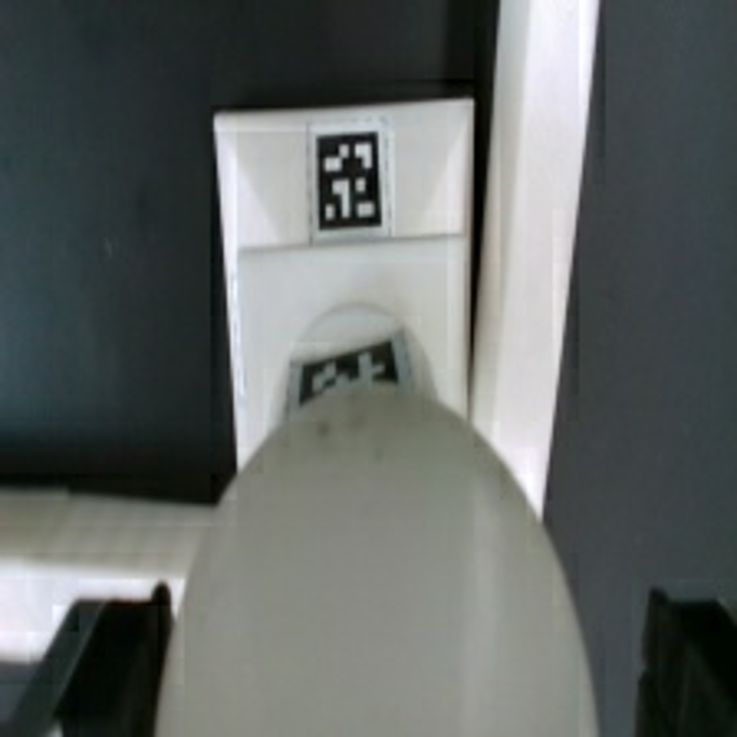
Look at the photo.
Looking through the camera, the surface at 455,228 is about 17.0 cm away.
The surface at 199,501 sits 19.8 cm from the camera.
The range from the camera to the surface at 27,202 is 17.6 cm.
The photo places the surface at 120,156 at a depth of 17.6 cm.
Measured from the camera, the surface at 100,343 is 18.6 cm away.
